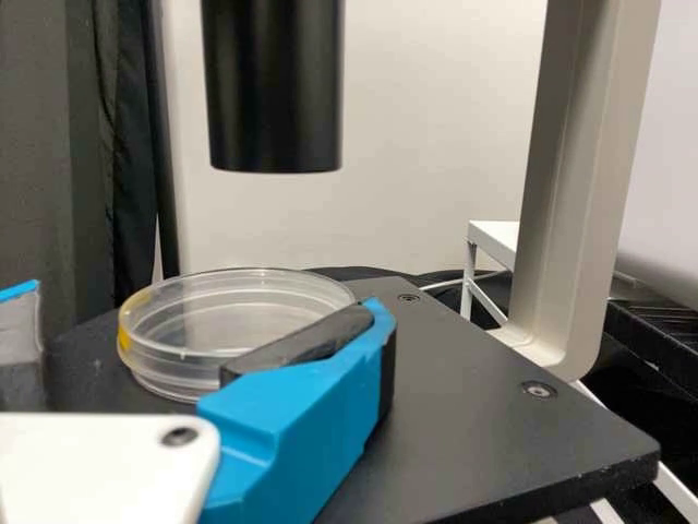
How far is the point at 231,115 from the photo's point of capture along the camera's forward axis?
149 millimetres

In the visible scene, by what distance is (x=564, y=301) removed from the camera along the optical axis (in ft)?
0.751

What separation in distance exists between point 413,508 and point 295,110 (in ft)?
0.375

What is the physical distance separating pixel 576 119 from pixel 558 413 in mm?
123

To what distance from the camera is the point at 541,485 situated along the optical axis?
0.134 metres

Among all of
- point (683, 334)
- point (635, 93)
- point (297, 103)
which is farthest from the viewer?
point (683, 334)

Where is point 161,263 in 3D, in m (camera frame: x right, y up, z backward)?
(-0.411, -0.012, -1.103)

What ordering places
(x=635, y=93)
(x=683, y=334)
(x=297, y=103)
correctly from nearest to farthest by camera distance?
(x=297, y=103)
(x=635, y=93)
(x=683, y=334)

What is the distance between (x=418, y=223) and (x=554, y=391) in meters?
1.009

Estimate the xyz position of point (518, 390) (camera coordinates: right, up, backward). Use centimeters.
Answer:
(6.3, -4.8, -18.1)

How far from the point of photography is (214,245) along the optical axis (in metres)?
1.140

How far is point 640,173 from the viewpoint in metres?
0.350

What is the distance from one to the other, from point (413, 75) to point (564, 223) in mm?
943

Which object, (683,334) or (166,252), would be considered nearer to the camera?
(683,334)

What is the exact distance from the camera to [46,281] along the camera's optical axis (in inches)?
34.41

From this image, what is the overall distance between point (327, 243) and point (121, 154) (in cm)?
47.8

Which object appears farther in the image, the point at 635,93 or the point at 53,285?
the point at 53,285

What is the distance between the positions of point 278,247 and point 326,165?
1.009 metres

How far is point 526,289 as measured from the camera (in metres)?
0.251

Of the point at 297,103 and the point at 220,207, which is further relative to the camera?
the point at 220,207

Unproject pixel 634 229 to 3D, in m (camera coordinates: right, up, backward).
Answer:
(0.208, 0.021, -0.356)

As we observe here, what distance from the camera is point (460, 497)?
0.422 ft

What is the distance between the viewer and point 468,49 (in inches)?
42.59
